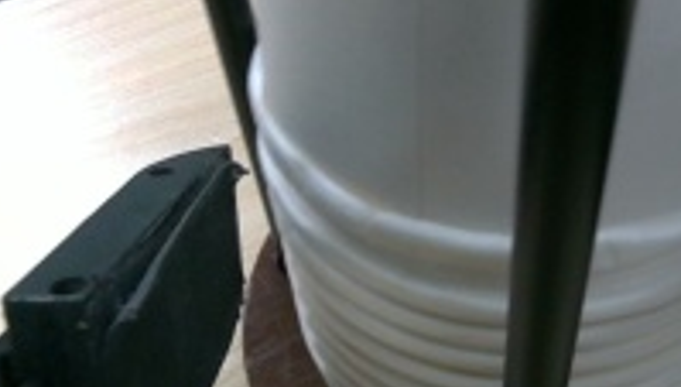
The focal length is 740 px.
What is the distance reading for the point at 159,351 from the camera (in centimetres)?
7.4

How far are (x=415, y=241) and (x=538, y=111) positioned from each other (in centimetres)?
2.9

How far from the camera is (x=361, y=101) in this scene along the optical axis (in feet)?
0.20

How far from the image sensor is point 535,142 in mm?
42

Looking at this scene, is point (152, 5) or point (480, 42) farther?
point (152, 5)

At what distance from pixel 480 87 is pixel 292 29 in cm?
1.7

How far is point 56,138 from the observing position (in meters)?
0.20

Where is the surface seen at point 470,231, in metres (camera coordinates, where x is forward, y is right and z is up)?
(0.066, 0.012, -0.003)

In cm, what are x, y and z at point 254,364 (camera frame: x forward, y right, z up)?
(13.1, -1.4, -2.9)

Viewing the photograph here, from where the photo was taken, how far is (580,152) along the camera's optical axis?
0.135 ft

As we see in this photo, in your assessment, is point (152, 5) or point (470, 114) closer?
point (470, 114)

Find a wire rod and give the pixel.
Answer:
(573,66)

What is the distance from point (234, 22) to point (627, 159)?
0.203 feet

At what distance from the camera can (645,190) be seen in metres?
0.07

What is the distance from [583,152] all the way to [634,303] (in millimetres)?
44

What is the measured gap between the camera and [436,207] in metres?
0.07

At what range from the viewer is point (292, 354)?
131 millimetres

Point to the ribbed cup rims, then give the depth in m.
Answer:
(480, 323), 0.072 m

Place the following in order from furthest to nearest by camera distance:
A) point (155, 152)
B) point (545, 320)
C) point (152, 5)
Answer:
point (152, 5) → point (155, 152) → point (545, 320)
